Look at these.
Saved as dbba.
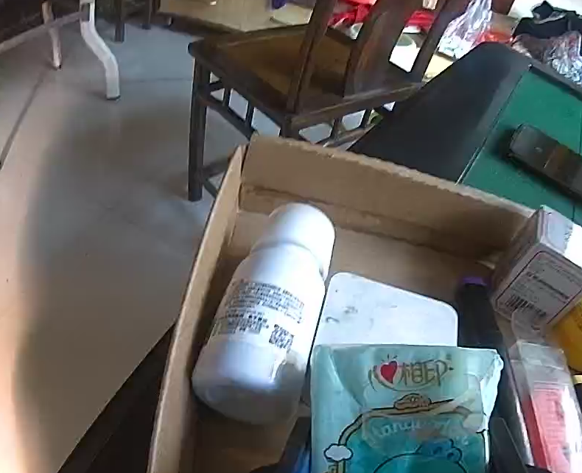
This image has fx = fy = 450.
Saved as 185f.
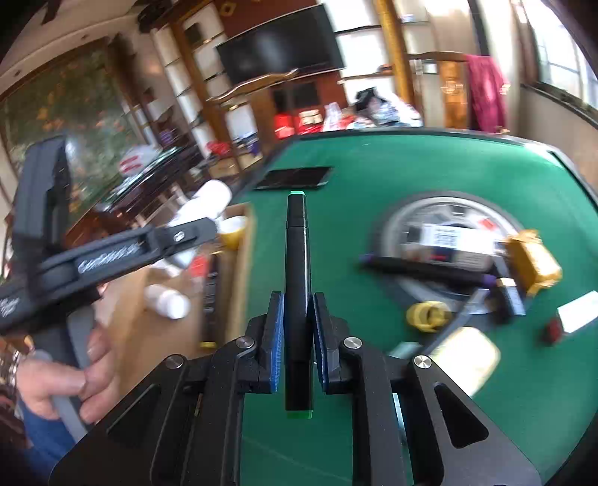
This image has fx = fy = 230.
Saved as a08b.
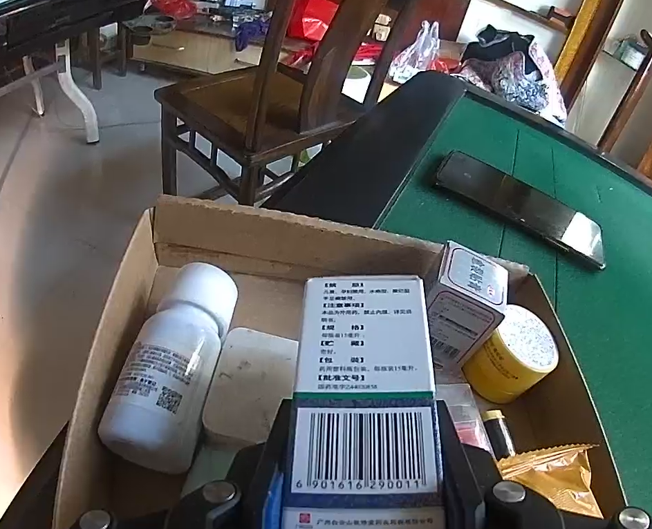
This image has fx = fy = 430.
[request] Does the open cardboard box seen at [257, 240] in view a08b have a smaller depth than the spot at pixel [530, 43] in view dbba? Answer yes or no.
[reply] yes
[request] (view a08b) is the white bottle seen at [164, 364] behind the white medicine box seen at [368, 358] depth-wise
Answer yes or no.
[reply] yes
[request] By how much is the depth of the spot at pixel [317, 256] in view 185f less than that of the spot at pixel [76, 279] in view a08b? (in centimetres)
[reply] 80.0
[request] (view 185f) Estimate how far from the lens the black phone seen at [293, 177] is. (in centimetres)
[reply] 45.4
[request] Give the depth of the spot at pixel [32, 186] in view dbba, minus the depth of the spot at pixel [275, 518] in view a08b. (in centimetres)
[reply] 123.9
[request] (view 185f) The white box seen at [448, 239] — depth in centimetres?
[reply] 19.4
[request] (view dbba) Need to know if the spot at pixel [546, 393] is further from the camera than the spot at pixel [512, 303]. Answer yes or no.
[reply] no
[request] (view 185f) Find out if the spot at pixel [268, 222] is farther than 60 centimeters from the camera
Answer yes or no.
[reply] no
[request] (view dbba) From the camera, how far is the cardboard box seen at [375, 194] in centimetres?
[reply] 19.9
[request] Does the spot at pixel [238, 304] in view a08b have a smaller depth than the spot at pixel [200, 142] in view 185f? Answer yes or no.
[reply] yes
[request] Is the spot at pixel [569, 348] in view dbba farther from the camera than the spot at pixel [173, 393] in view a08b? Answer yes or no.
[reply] yes
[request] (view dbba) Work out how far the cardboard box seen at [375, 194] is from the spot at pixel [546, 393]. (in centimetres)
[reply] 11.3
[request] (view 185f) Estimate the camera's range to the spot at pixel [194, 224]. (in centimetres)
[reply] 16.2
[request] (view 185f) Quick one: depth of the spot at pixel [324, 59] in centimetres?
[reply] 151.7
